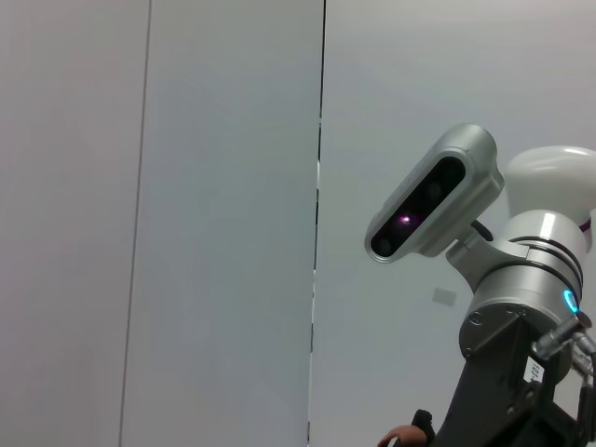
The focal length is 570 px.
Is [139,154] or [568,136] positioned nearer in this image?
[139,154]

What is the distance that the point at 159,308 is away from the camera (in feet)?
1.896

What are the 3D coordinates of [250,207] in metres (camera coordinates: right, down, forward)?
(-0.054, -0.024, 0.730)

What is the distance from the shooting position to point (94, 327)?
0.502 m

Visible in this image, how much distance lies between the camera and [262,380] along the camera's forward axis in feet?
2.466

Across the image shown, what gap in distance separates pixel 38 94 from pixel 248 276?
349mm

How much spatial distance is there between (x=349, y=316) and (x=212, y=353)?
0.268 meters

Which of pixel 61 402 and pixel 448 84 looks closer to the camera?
pixel 61 402

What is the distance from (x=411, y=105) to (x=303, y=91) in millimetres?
163

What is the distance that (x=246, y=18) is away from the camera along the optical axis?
729mm

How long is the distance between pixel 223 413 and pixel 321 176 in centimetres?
39.2

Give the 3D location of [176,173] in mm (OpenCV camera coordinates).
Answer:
(-123, -56, 605)

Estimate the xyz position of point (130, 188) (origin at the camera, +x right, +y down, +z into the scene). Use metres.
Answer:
(-0.154, -0.036, 0.545)

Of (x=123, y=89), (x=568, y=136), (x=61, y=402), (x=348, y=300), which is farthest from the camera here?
(x=348, y=300)

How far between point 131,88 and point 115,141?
5.8cm

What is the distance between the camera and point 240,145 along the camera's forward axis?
714 millimetres

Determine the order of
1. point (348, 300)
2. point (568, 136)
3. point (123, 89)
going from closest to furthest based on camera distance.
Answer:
1. point (123, 89)
2. point (568, 136)
3. point (348, 300)

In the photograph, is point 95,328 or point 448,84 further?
point 448,84

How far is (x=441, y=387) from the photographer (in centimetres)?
78.9

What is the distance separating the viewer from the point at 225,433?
2.224ft

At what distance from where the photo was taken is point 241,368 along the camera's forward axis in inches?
27.88

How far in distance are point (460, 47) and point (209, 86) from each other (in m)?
0.384

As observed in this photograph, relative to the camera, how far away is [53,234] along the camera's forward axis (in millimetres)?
465
